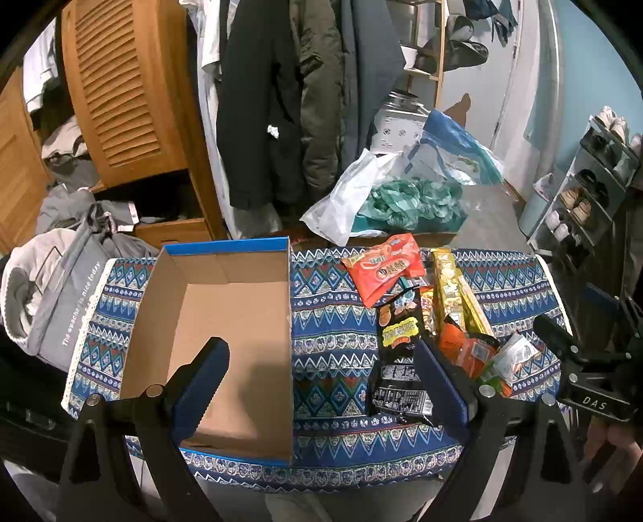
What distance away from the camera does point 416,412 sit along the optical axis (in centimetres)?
24.9

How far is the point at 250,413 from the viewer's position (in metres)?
0.31

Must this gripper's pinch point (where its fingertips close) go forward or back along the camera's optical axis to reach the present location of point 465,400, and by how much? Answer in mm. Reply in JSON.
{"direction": "back", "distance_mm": 69}

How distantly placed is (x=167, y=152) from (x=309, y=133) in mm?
428

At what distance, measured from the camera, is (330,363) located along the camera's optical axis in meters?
0.34

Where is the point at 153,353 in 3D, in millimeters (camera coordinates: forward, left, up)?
(300, 257, -129)

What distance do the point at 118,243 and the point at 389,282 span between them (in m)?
0.93

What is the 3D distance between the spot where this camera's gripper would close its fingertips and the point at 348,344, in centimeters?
24.6

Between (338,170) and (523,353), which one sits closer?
(523,353)

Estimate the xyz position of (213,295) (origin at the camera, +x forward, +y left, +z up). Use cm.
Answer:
(43.1, 19.9, -4.7)

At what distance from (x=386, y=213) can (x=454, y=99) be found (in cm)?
140.7

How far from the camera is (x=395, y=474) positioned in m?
0.23

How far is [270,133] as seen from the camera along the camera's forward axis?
1.744 ft

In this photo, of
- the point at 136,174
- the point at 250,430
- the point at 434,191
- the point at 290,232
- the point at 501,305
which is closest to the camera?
the point at 250,430

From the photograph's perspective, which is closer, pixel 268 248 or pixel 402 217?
pixel 268 248

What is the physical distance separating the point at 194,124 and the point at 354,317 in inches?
27.79

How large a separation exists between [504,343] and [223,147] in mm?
765

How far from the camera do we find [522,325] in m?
0.39

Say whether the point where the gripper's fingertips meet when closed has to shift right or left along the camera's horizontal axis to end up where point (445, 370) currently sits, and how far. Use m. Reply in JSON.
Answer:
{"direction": "right", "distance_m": 0.047}

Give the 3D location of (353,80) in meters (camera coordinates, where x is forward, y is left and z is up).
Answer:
(0.425, -0.074, 0.424)

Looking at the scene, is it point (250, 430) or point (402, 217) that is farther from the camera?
point (402, 217)

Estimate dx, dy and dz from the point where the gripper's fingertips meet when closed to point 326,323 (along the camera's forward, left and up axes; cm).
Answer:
(25.5, -1.0, -4.9)

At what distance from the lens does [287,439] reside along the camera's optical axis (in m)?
0.28

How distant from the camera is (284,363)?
0.36 meters

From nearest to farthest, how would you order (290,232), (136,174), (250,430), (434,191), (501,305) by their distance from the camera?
(250,430) < (501,305) < (434,191) < (136,174) < (290,232)

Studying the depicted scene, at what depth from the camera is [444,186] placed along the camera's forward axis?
0.52m

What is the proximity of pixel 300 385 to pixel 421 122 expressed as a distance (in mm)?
800
